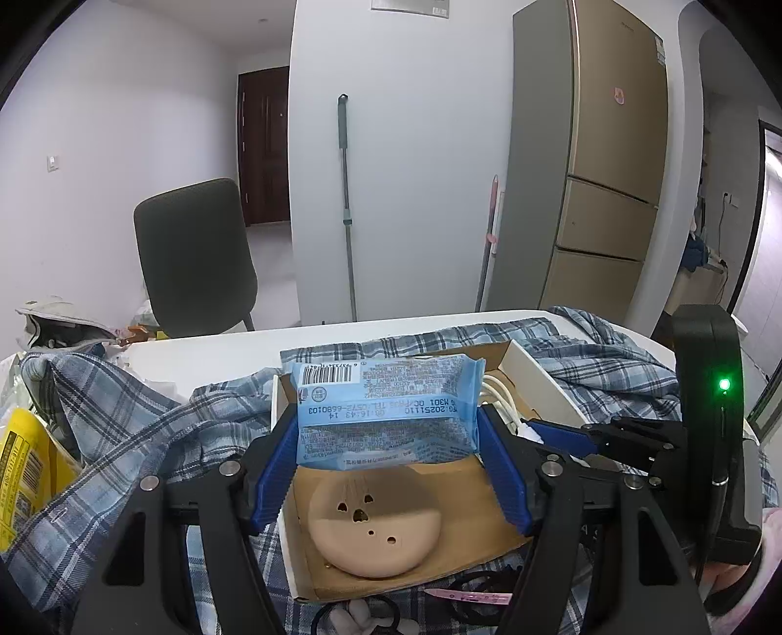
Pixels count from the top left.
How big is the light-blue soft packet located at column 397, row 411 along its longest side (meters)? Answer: 0.068 m
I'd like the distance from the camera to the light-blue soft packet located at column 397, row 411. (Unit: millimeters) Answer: 106 mm
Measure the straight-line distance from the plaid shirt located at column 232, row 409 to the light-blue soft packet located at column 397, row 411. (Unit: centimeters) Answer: 17.8 cm
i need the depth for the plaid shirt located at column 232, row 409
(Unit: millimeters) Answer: 218 mm
